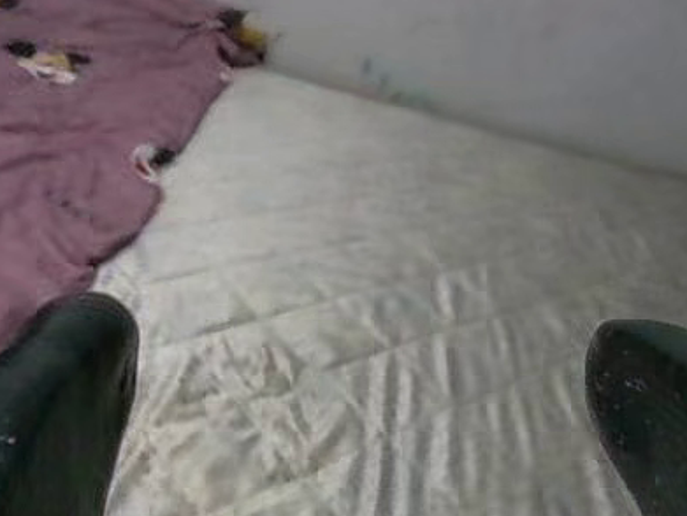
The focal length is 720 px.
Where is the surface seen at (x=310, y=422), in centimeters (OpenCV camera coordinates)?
(-3.1, 15.1, 64.8)

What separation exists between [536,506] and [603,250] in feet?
1.91

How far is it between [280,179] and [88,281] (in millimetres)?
379

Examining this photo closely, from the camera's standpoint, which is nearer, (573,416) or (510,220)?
(573,416)

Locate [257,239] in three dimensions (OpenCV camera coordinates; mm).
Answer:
(-108, -22, 888)

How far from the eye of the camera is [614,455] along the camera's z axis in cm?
9.7

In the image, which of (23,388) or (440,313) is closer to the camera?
(23,388)

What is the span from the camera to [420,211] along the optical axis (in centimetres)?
106.6

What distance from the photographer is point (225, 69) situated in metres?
1.33

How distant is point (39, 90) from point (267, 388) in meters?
0.65

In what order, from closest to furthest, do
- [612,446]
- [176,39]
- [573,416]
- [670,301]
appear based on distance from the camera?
1. [612,446]
2. [573,416]
3. [670,301]
4. [176,39]

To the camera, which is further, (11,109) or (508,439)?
(11,109)

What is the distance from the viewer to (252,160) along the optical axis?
107.3 cm

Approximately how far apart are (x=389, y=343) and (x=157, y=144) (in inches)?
17.73

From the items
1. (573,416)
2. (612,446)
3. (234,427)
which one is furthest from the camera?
(573,416)

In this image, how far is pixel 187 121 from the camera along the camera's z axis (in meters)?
1.10

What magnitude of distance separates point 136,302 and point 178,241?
0.13 m

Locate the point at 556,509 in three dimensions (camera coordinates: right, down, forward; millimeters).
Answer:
(188, 224, 628)

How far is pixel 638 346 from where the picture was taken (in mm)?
90

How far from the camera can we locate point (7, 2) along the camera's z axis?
1.25m

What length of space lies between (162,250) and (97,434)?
759 mm

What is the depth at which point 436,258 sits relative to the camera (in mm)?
958

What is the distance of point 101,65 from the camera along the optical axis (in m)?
1.17
